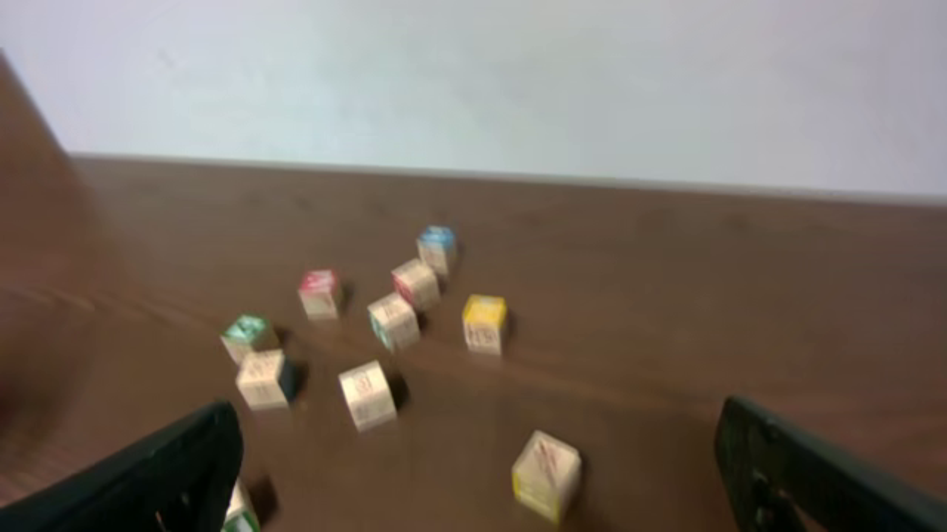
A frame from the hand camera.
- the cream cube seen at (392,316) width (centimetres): 3.6
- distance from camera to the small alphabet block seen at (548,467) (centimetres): 27.9
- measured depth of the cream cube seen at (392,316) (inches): 15.5
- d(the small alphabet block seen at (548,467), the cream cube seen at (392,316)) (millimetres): 175
